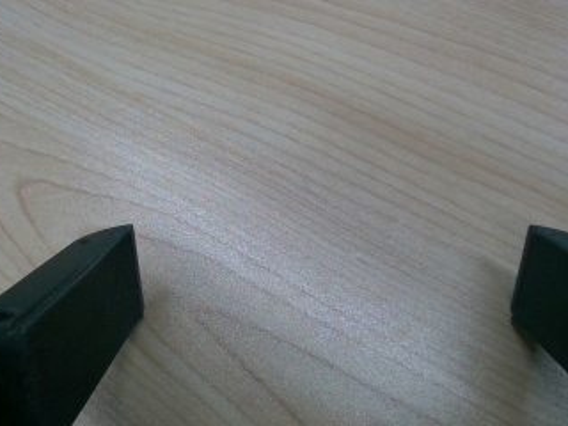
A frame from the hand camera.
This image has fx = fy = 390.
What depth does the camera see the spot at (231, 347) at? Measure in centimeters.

9

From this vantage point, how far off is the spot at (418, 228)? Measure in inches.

4

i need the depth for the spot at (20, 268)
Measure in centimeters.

10

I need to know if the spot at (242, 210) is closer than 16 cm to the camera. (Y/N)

Y

